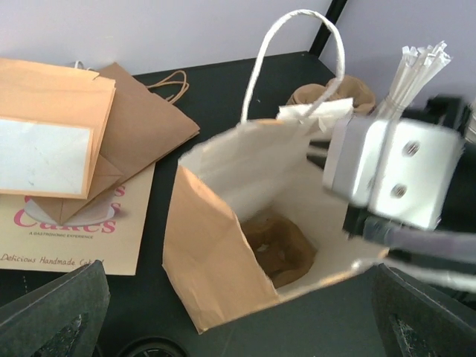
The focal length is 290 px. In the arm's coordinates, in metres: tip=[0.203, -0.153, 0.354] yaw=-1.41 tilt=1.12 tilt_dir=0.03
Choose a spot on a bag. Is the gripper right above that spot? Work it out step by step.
Bag: pixel (216, 224)
Spot straight below the gripper: below the image
Offset right in the image ~ 0.006 m
Offset up in the image ~ 0.073 m
Image right, in the arm's axes = (cos(yaw), sin(yaw)) = (cos(-1.41), sin(-1.41)) = (0.160, -0.987)
Image up, in the arm's axes = (-sin(yaw), cos(yaw)) = (0.987, 0.160)
Move = offset right * image right + offset up * image up = 0.006 * (0.160, -0.987) + 0.073 * (0.987, 0.160) = (0.073, 0.006) m
New position = tip + move = (0.203, -0.153) + (0.073, 0.006) = (0.276, -0.147) m
Length of the move = sqrt(0.073**2 + 0.006**2) = 0.073 m
Lined up (within 0.02 m)? 0.073 >= 0.02, so no
